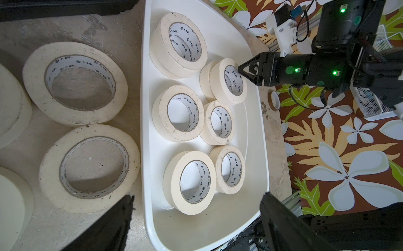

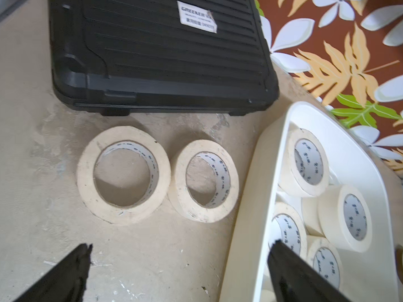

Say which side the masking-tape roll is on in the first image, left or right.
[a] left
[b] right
[a] left
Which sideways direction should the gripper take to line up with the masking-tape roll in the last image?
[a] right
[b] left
[b] left
